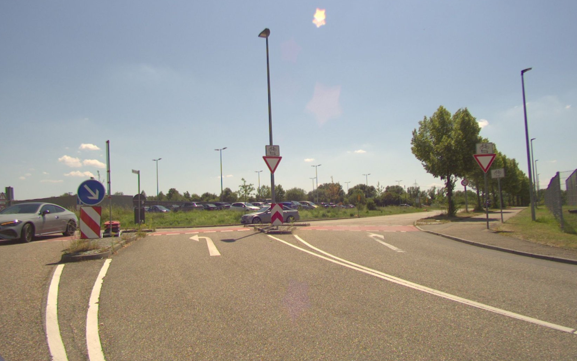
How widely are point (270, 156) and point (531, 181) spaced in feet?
44.4

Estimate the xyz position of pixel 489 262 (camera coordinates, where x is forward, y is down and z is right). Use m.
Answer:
(9.49, 2.10, 5.30)

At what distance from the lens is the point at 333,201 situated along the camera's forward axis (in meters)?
44.3

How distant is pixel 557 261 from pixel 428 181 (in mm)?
14740

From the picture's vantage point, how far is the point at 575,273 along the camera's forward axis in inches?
296

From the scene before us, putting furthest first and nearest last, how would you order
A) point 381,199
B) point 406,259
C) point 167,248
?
1. point 381,199
2. point 167,248
3. point 406,259

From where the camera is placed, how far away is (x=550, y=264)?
337 inches

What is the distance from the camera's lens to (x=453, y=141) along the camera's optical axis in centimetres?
2362

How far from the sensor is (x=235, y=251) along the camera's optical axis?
10.2 meters

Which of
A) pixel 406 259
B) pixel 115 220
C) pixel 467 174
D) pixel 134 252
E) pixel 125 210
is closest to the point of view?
pixel 406 259

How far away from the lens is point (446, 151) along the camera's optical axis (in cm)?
2287

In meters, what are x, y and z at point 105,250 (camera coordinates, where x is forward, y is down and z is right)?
(9.81, 1.96, -5.30)

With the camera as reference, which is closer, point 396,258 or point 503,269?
point 503,269

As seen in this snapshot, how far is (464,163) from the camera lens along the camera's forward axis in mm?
22386

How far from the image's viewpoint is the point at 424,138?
82.6 feet

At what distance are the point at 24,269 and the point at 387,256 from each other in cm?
895

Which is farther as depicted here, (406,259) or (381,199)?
(381,199)

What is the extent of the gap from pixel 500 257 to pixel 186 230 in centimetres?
2574

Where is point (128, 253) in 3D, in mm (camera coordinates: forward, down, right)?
(9848, 2072, -4646)

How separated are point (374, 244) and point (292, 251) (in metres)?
4.28

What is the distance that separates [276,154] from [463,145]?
1423cm

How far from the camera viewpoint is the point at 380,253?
10.5 meters
